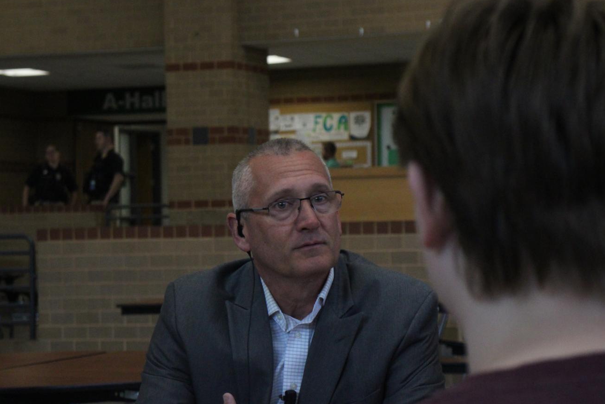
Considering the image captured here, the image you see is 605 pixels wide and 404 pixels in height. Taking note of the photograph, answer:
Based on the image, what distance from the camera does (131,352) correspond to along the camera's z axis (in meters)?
4.04

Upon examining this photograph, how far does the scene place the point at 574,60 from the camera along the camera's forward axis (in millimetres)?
764

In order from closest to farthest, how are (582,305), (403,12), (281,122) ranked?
(582,305) → (403,12) → (281,122)

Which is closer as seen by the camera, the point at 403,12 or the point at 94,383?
the point at 94,383

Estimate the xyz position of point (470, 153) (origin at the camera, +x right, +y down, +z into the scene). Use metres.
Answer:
(0.13, -0.04, 0.78)

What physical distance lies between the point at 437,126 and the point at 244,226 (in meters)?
1.84

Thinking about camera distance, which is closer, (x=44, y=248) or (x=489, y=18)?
(x=489, y=18)

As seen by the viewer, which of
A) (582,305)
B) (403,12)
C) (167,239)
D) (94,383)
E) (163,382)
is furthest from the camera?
(403,12)

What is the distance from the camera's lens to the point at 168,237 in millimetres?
8019

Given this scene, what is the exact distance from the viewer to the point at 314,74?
1570 centimetres

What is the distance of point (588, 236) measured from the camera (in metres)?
0.78

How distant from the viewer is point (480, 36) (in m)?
0.80

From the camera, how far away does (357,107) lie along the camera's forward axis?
1553 centimetres

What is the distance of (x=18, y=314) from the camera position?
8408mm

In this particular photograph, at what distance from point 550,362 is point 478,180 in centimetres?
15

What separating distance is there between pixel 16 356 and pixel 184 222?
24.6 feet

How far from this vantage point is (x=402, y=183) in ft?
31.8

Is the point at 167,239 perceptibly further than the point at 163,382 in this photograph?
Yes

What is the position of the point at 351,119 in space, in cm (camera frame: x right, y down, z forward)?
(78, -130, 1554)

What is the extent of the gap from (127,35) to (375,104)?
463 centimetres

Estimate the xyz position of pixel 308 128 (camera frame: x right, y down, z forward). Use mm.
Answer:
(93, -1169, 15707)

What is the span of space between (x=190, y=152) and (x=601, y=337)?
10.9 metres

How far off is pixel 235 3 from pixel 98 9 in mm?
1921
